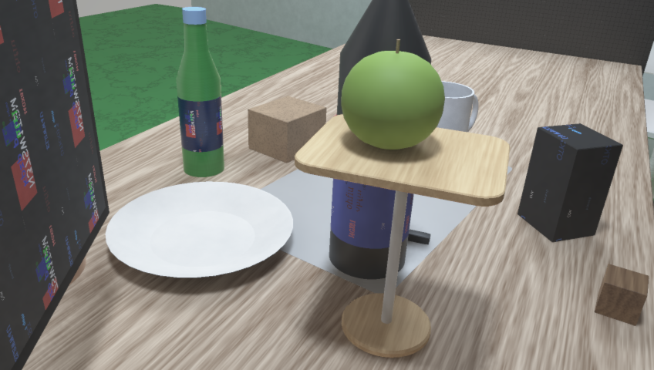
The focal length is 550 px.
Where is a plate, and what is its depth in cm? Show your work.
Location: (199, 229)
Opposite edges: (106, 229), (291, 229)
Span in the image = 291 − 106 = 185 px
Real span ≈ 20.8 cm
Depth = focal length × real span ÷ span in the image = 550 × 20.8 ÷ 185 = 61.8 cm
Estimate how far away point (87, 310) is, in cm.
53.2
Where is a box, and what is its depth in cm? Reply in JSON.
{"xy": [284, 126], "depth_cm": 82.7}
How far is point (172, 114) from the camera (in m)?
3.192
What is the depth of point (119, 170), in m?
0.803
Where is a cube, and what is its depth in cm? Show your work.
Location: (622, 294)
Opposite edges: (614, 318), (630, 270)
Span in the image = √((630 − 614)² + (318 − 270)²) = 51 px
Real span ≈ 5.1 cm
Depth = focal length × real span ÷ span in the image = 550 × 5.1 ÷ 51 = 55.0 cm
